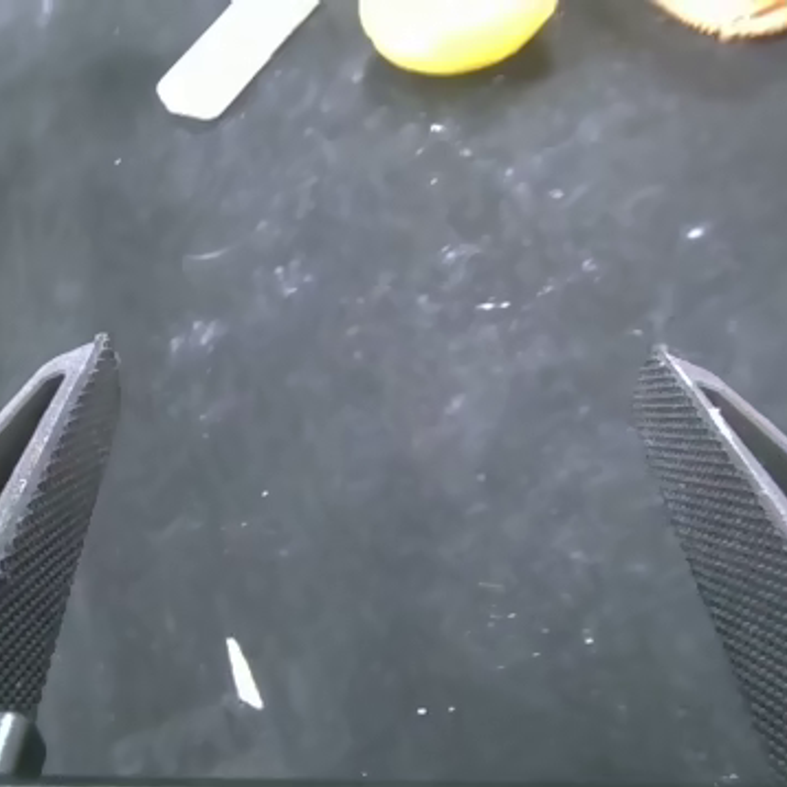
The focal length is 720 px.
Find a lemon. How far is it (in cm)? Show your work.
Position in the image: (442, 36)
Edge pixels: (368, 37), (533, 37)
Span in pixels = 533 − 368 = 165 px
Real span ≈ 7.1 cm
Depth = focal length × real span / span in pixels = 720 × 7.1 / 165 = 31.0 cm
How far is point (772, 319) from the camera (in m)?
0.227
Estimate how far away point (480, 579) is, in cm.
21.2
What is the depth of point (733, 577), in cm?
10.3
